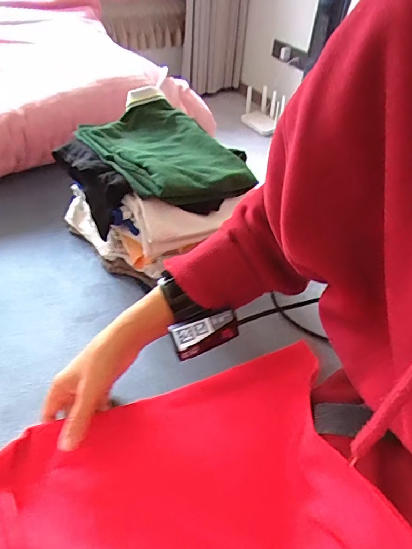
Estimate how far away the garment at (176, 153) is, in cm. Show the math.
Endpoints: (75, 132), (257, 182)
Real span ≈ 27.3 cm
Span in pixels = √((257 - 75)² + (182 - 132)²) = 189 px
Focal length ≈ 410 px
Depth = focal length × real span / span in pixels = 410 × 27.3 / 189 = 59.2 cm
